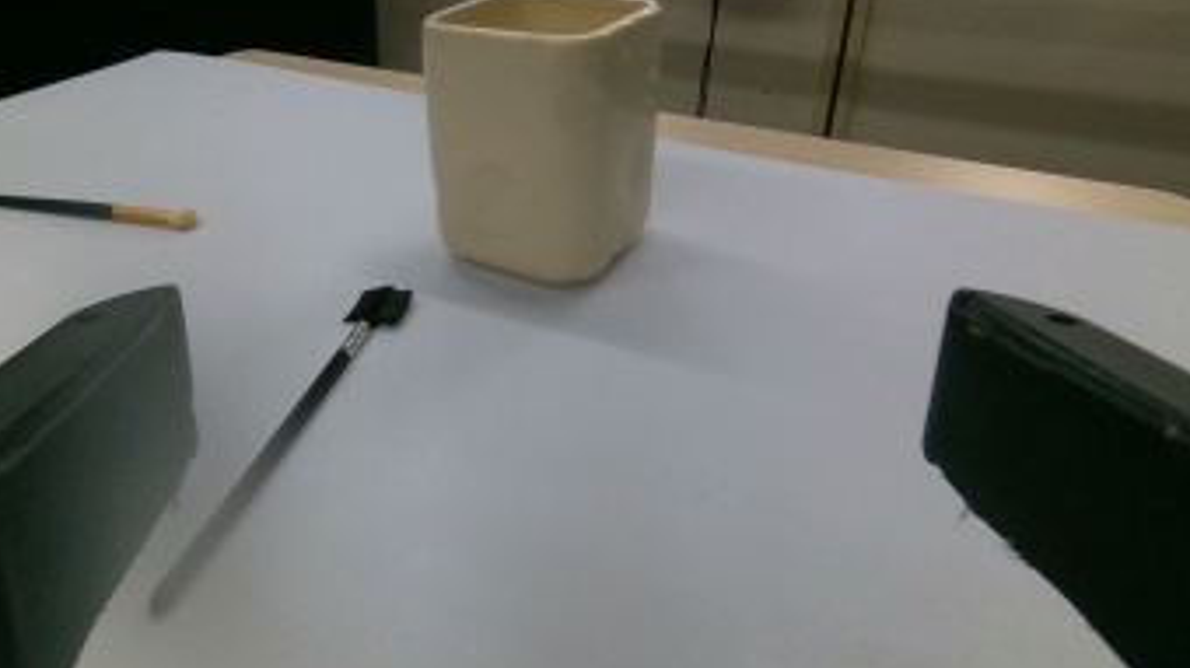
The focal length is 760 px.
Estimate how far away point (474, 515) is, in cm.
22.7
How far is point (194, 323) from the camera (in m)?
0.32
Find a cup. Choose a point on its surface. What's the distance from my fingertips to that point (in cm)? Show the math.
Where the fingertips would meet: pixel (548, 304), depth ≈ 11.2 cm
Cup: pixel (537, 54), depth ≈ 27.8 cm
Forward = object depth - fingertip depth = 27.8 - 11.2 = 16.6 cm
Right of the fingertips ≈ 0.9 cm
Down from the fingertips ≈ -8.2 cm
Distance = √(forward² + right² + down²) = √(16.6² + 0.9² + (-8.2)²) = 18.5 cm
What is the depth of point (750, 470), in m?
0.24
